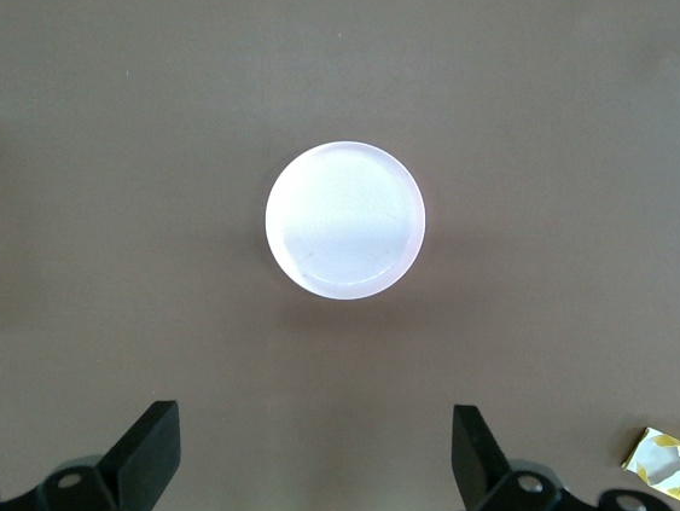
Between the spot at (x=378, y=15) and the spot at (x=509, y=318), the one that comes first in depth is the spot at (x=378, y=15).
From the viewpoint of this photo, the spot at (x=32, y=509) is 10 cm away.
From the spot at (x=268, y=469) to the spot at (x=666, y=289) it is 57 cm.
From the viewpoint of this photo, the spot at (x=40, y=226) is 56 cm away.
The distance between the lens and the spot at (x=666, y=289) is 58 cm.
